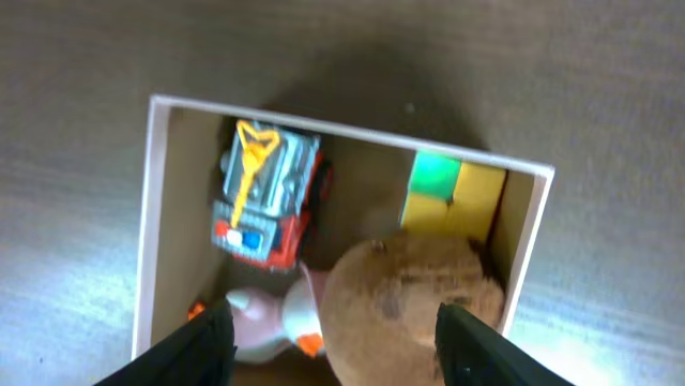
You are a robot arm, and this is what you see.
Question: which way from the brown plush at column 402, row 273 are the jaws in the image, right or left?
Answer: Left.

Question: Is the gap between the gripper fingertips and the toy truck at column 276, row 169 larger than 5.5 centimeters, measured in a straight line?
Answer: Yes.

Question: Within the camera frame, is the toy truck at column 276, row 169 situated up or down from the brown plush at column 402, row 273?
Answer: Up.

Question: gripper goes 3 centimeters forward, fingertips past the brown plush at column 402, row 273?
Answer: No.

